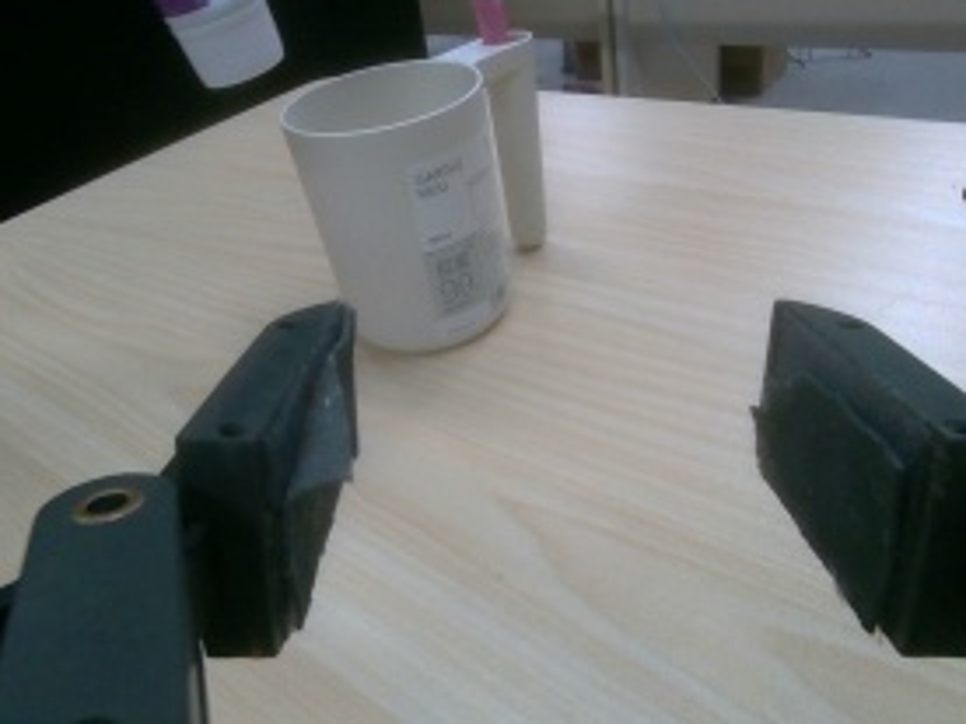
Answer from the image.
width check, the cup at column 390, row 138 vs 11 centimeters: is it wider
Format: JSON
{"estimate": false}

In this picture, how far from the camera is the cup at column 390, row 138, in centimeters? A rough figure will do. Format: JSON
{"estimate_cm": 25}

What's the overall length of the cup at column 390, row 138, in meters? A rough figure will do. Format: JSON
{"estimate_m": 0.12}

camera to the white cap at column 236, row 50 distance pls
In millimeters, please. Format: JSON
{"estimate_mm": 219}

